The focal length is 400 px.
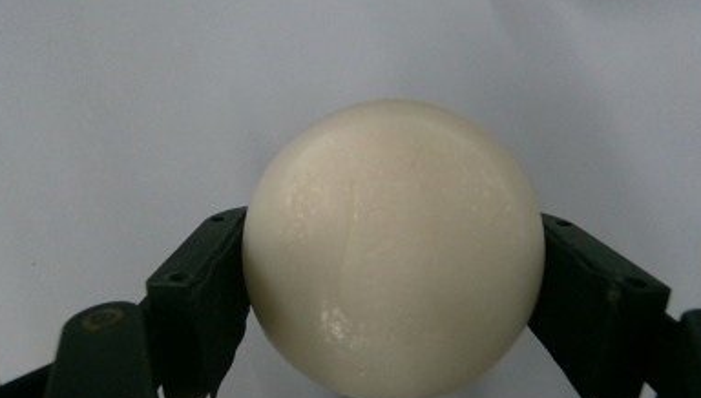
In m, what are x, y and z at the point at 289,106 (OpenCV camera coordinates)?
(-0.021, -0.031, 0.135)

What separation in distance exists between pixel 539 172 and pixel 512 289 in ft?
0.228

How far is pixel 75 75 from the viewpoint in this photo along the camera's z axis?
0.137m

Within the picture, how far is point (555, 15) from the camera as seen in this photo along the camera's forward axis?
0.448 feet

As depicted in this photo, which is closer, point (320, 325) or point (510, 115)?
point (320, 325)

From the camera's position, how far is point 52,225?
134 millimetres

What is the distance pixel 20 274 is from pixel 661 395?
0.178 metres

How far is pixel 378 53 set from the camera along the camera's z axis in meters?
0.136

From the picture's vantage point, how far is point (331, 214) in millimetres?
75

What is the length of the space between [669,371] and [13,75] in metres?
0.198

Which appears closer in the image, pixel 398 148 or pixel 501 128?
pixel 398 148

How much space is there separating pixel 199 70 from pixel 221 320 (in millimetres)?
96

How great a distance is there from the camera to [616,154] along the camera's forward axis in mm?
133

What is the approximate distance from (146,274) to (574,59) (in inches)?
6.39

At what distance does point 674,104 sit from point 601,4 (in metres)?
0.042

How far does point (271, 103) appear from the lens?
13.6 centimetres

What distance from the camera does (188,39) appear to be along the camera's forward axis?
0.451 feet

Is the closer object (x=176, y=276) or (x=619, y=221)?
(x=176, y=276)

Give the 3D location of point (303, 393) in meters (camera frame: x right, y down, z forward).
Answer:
(-0.015, 0.064, 0.130)

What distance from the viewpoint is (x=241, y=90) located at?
0.136m

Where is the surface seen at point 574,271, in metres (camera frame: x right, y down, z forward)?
(0.042, 0.014, 0.075)
